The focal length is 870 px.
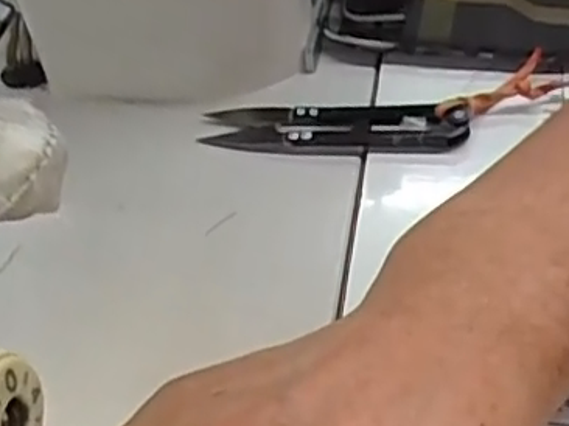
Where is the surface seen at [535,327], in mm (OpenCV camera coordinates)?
(60, 27, 203)

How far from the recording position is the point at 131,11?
1.122 feet

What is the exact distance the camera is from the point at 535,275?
210mm

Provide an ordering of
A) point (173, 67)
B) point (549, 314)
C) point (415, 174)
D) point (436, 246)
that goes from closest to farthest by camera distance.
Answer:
point (549, 314), point (436, 246), point (415, 174), point (173, 67)

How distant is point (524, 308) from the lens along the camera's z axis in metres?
0.205

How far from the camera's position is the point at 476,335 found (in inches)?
7.94

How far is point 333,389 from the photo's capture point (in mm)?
196

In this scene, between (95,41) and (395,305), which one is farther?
(95,41)

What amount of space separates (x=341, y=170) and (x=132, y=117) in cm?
9.5

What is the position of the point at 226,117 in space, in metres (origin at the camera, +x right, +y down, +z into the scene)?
(-0.023, -0.038, 0.350)

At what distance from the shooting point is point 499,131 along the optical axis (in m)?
0.329

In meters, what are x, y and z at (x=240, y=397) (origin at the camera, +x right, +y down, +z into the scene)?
(-0.010, 0.043, 0.200)

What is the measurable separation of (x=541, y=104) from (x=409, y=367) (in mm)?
171

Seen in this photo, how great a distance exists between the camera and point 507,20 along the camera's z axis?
36.4 cm

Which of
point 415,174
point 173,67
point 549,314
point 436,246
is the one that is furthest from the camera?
point 173,67

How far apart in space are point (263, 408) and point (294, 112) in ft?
0.563

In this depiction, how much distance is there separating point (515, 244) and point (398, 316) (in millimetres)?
35

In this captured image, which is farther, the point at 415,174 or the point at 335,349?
the point at 415,174

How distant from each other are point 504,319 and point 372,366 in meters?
0.034

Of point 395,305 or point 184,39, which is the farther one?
point 184,39

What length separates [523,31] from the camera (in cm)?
35.8

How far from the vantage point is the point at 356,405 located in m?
0.191

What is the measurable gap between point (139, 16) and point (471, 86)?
0.134 metres
